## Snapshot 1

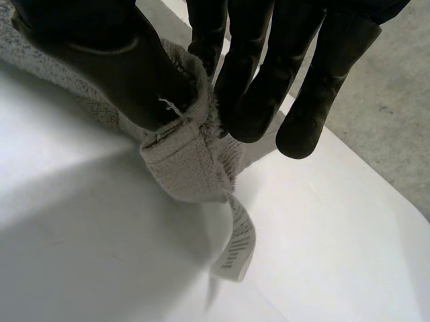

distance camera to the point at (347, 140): 61.2 centimeters
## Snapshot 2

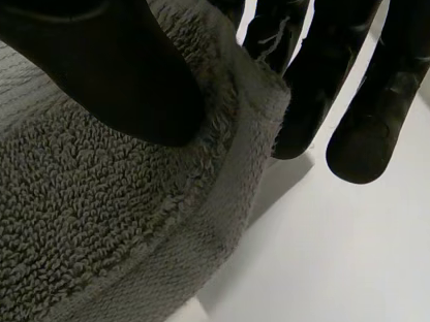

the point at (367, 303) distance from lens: 24.7 centimeters
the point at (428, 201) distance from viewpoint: 38.9 centimeters
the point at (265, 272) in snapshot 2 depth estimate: 21.3 centimeters
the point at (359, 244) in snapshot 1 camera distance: 27.0 centimeters
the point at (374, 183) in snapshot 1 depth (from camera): 51.1 centimeters
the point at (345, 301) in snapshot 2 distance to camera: 23.7 centimeters
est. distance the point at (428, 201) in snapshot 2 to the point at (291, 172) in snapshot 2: 19.6 centimeters
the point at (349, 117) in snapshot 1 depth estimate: 59.7 centimeters
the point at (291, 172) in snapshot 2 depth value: 27.6 centimeters
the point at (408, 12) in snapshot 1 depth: 49.9 centimeters
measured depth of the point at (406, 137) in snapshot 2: 45.8 centimeters
